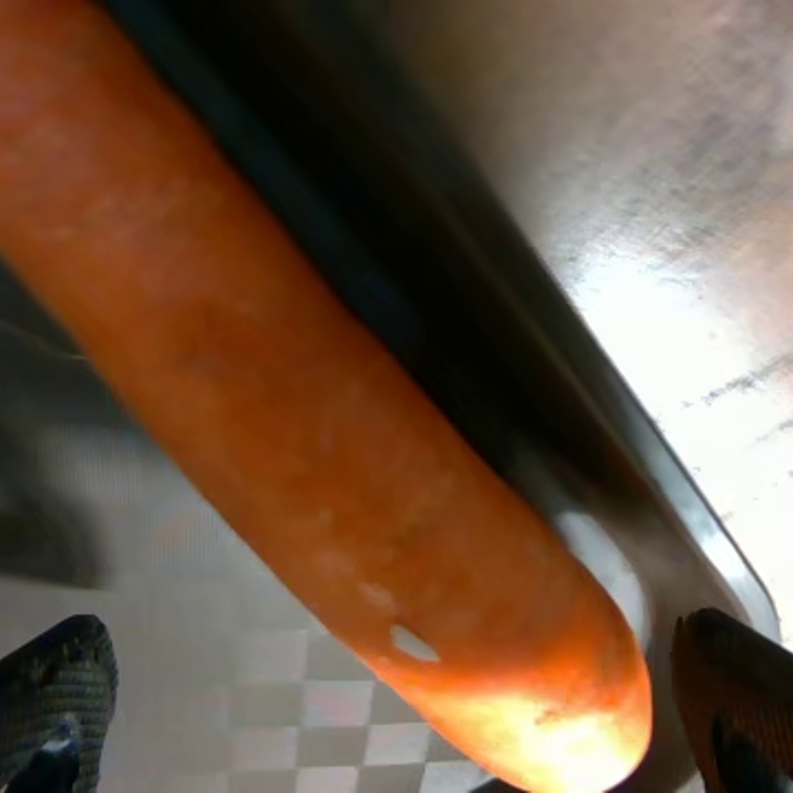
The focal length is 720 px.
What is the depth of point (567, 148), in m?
0.08
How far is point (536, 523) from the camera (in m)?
0.09
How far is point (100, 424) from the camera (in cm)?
9.0
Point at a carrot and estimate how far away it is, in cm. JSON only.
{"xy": [69, 155], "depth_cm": 6.3}
